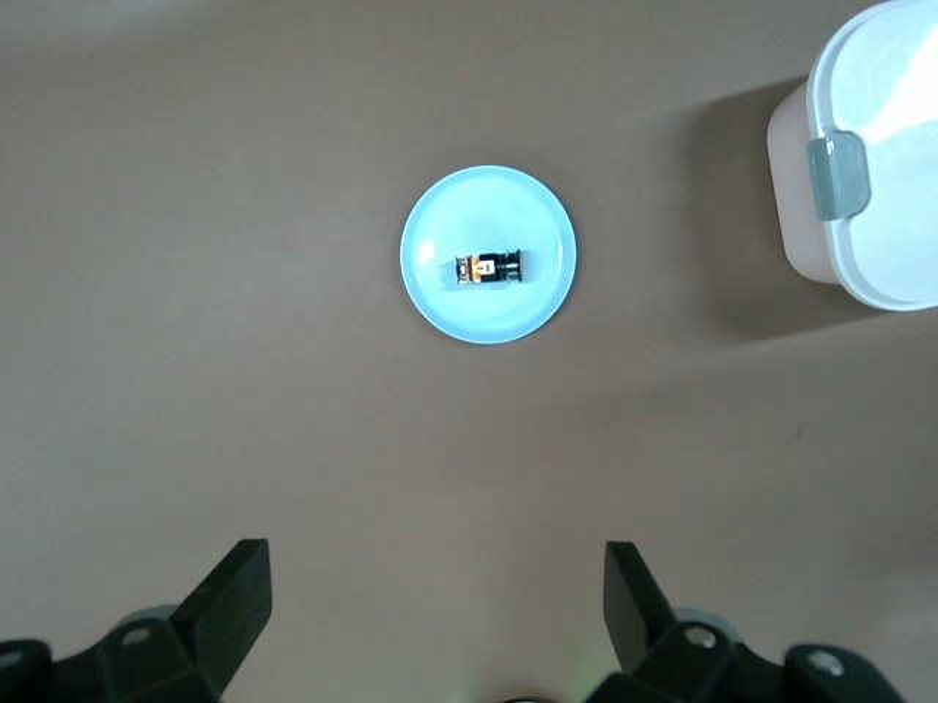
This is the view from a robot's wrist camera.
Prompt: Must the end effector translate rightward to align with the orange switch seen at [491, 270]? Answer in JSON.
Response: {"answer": true}

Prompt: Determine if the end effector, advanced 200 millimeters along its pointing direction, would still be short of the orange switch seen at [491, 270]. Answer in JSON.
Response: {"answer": true}

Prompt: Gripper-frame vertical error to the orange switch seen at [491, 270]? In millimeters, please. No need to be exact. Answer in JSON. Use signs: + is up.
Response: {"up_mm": 115}

